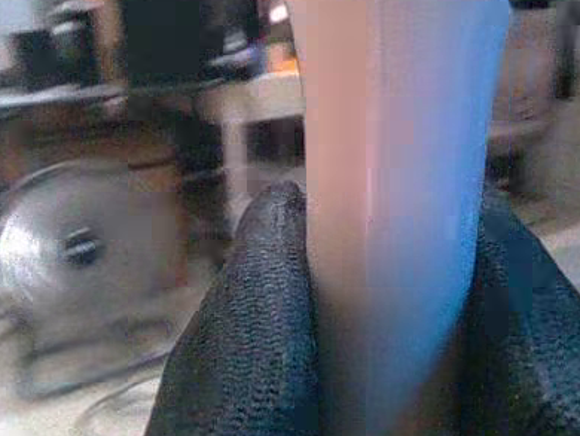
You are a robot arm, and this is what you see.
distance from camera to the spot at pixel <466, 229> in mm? 65
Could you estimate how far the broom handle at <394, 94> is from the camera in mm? 59
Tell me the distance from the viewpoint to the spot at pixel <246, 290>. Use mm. 65
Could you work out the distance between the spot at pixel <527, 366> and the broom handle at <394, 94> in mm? 31
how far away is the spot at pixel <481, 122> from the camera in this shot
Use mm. 63
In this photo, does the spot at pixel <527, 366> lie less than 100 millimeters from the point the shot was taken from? Yes
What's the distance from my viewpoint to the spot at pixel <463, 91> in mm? 60
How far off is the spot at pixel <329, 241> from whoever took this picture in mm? 67
